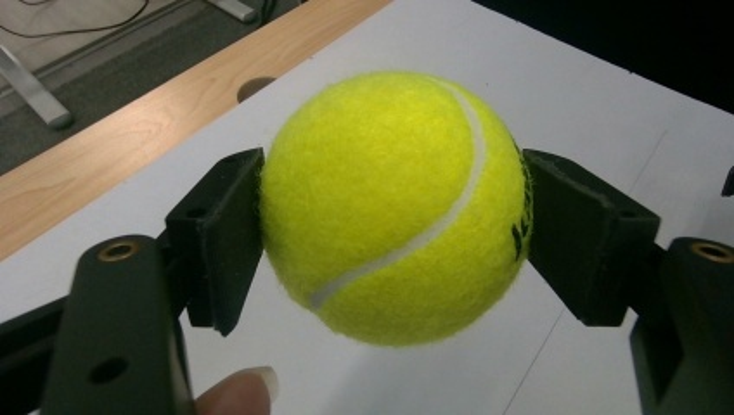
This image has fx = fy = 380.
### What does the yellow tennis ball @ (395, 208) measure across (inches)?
2.6 in

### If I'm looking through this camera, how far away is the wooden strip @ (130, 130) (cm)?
34.6 cm

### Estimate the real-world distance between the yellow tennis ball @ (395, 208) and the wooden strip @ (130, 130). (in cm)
35.6 cm

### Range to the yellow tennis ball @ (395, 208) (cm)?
7.9 cm

